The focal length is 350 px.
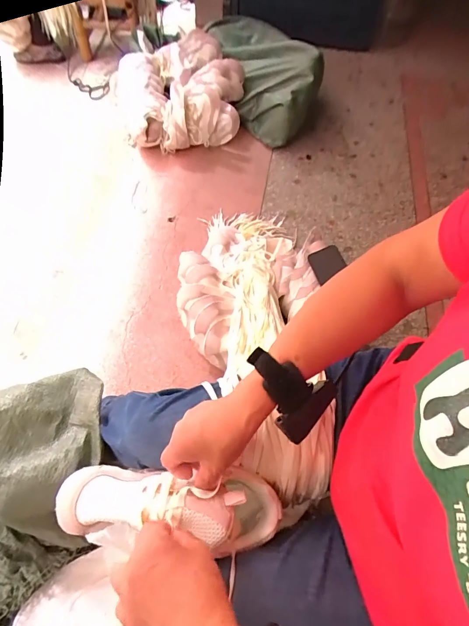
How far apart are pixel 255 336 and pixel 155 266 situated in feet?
1.476

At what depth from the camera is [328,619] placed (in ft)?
1.099

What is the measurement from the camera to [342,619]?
33.6cm

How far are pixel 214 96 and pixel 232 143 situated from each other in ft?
0.588

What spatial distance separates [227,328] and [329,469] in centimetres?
43.2

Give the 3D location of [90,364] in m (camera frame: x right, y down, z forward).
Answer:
(-0.368, 0.133, 0.896)

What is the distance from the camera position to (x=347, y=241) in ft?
3.820

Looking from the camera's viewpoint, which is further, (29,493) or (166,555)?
(29,493)

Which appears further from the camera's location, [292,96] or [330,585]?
[292,96]

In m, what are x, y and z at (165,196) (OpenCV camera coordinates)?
(-0.240, -0.402, 1.214)

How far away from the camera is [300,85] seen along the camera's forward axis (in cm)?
124.7

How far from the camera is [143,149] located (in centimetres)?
129.1

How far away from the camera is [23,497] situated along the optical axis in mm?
516

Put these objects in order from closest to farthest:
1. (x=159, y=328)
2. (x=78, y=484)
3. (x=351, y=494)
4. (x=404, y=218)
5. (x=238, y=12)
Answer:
(x=351, y=494) → (x=78, y=484) → (x=159, y=328) → (x=404, y=218) → (x=238, y=12)

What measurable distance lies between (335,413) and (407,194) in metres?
1.183

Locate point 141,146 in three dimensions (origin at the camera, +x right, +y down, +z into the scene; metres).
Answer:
(-0.340, -0.610, 1.288)

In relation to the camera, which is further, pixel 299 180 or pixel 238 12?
pixel 238 12

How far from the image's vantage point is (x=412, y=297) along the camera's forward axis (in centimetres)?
31.0

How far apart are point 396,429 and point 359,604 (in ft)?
0.667

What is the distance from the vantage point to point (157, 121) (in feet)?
4.146

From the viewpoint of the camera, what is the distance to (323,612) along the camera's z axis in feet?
1.108

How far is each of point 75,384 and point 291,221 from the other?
87.3 cm

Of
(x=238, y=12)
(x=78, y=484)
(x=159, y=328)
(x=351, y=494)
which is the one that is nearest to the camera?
(x=351, y=494)
